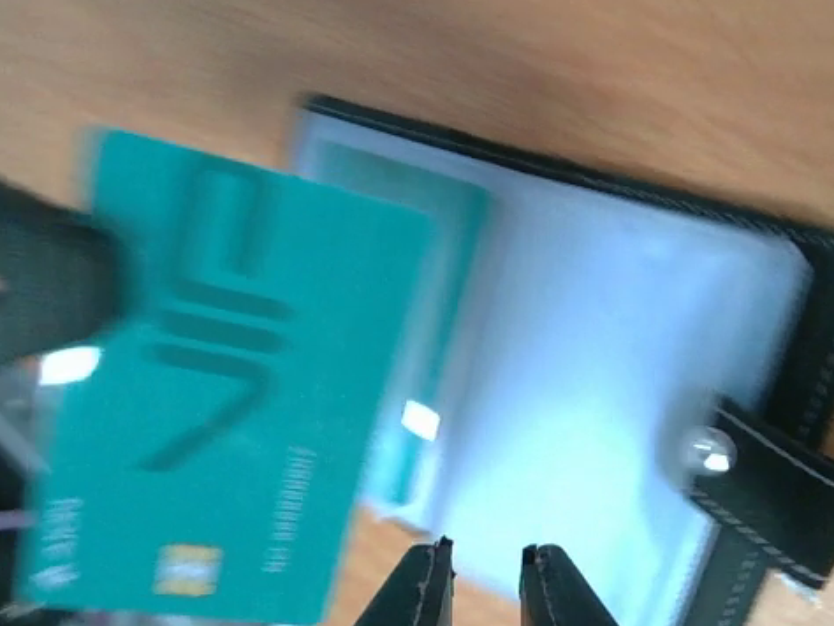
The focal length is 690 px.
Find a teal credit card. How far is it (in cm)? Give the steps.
Pixel: (210, 447)
Opposite edges: (93, 370), (370, 440)
Size in pixels = √((370 − 93)² + (440 − 370)²) = 286 px
Physical size ≈ 4.7 cm
Depth = focal length × physical size ÷ size in pixels = 690 × 4.7 ÷ 286 = 11.3 cm
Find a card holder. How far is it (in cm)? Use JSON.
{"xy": [789, 507], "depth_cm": 12.1}
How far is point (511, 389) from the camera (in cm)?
15.9
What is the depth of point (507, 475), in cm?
16.1
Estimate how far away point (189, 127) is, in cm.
23.0
